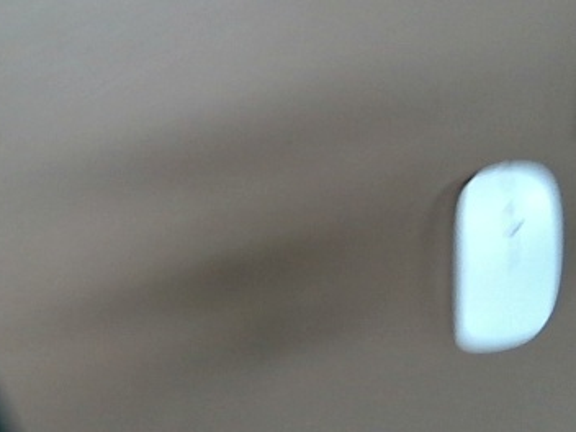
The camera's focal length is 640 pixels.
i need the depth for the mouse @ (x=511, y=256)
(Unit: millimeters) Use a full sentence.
The mouse @ (x=511, y=256) is at a depth of 388mm.
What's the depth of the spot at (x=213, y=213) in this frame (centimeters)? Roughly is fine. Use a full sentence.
The spot at (x=213, y=213) appears at a camera distance of 37cm.
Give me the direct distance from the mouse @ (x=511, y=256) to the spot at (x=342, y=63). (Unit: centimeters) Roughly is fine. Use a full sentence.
The segment joining the mouse @ (x=511, y=256) and the spot at (x=342, y=63) has a length of 15cm.
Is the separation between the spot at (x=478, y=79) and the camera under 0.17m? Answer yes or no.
no
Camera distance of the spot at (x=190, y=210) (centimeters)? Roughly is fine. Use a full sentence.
In this image, the depth of the spot at (x=190, y=210) is roughly 37cm.
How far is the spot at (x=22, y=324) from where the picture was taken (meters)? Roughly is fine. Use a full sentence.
The range from the camera to the spot at (x=22, y=324) is 0.37m.
